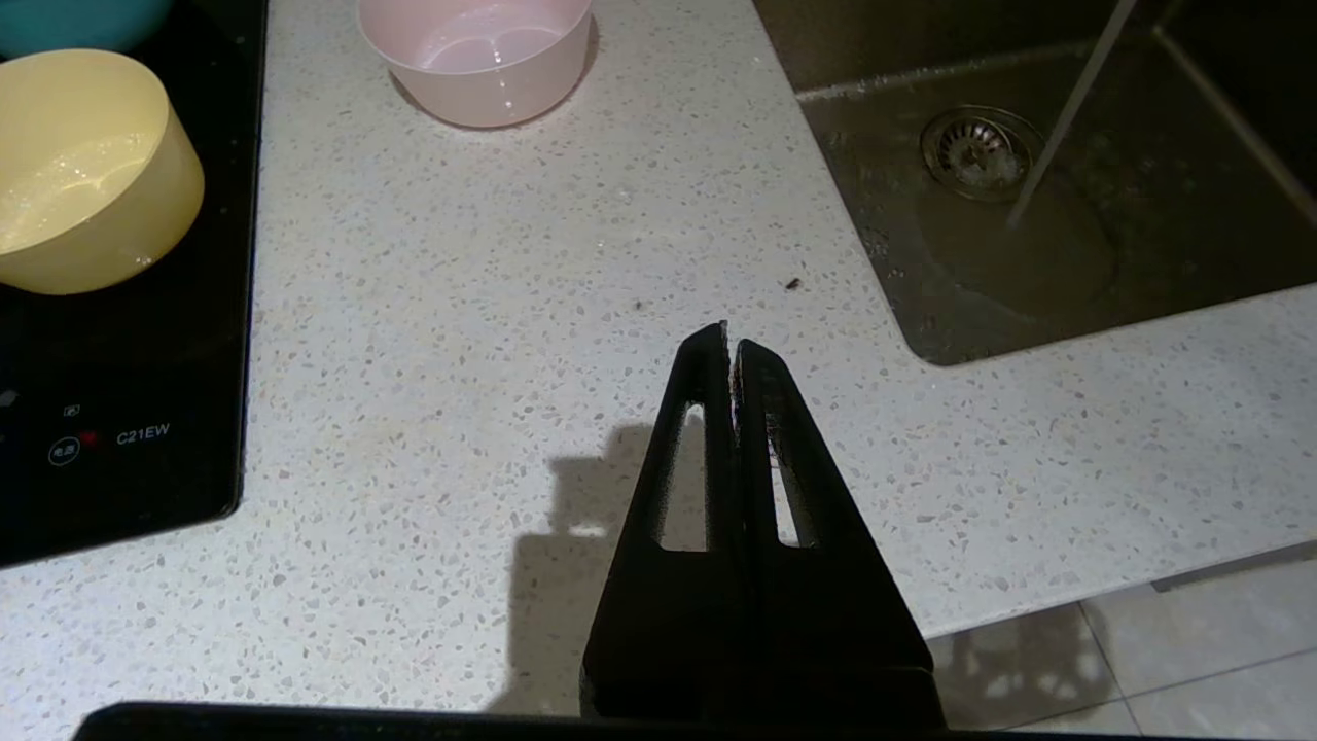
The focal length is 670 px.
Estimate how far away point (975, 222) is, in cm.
58.3
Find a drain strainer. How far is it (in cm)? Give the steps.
Position in the image: (981, 142)
Opposite edges: (927, 125), (1027, 173)
Span in pixels = √((1027 − 927)² + (173 − 125)²) = 111 px
Physical span ≈ 10.2 cm
Depth = focal length × physical span / span in pixels = 670 × 10.2 / 111 = 61.6 cm
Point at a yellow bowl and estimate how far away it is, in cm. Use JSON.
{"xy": [111, 224], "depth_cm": 28.7}
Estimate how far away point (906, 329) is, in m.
0.296
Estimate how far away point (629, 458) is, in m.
0.276
